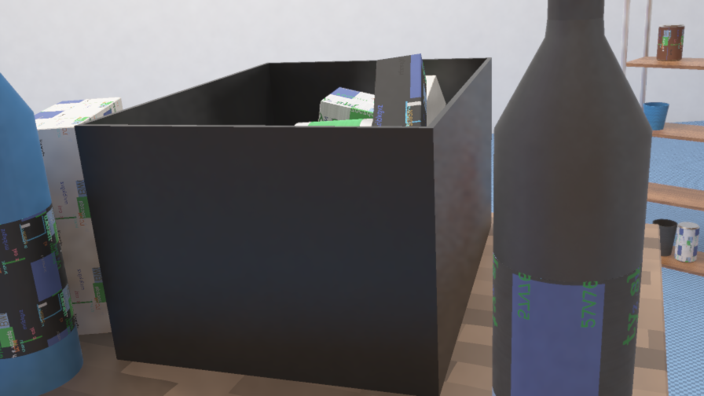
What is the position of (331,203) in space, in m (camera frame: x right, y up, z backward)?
(-0.016, -0.004, -0.525)

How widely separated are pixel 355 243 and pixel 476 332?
0.187 metres

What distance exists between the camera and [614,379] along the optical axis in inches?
16.09

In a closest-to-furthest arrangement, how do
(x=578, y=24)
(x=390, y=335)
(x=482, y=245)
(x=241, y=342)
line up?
(x=578, y=24), (x=390, y=335), (x=241, y=342), (x=482, y=245)

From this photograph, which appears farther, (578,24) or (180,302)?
(180,302)

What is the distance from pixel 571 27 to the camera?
0.371 meters

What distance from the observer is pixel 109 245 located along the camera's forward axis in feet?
1.966

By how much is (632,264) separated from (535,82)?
11.7 cm

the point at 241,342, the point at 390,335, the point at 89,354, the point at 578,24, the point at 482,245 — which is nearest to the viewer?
the point at 578,24

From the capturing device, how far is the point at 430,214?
50.4 centimetres

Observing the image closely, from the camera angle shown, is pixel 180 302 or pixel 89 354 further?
pixel 89 354

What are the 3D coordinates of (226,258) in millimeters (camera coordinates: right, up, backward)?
(-103, -50, -568)

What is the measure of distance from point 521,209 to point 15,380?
17.58 inches

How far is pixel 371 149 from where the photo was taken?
19.77 inches

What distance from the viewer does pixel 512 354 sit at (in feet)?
1.383

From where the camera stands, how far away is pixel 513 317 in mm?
414

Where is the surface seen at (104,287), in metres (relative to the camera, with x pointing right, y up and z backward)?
(-0.220, -0.080, -0.615)

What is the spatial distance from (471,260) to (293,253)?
24.7 cm

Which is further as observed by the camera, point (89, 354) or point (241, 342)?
point (89, 354)

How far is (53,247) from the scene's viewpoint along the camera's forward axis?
583 millimetres

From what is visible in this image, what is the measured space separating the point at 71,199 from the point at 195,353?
0.188 metres

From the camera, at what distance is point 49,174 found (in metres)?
0.636

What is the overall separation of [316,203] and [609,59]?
0.791 ft
